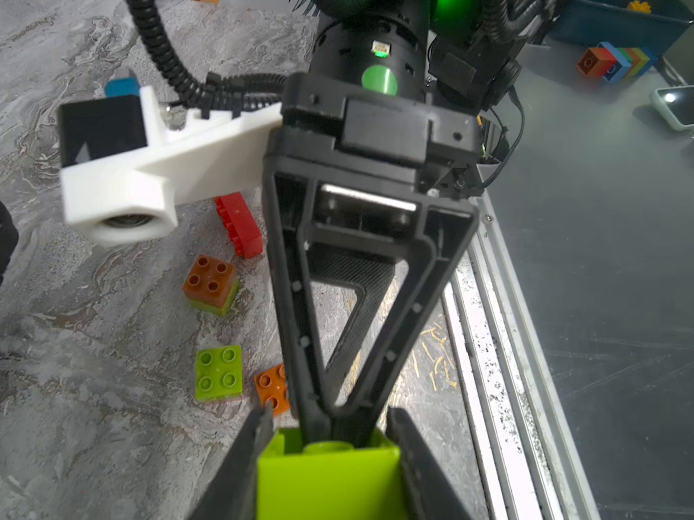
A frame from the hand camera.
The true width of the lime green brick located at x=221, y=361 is 32mm.
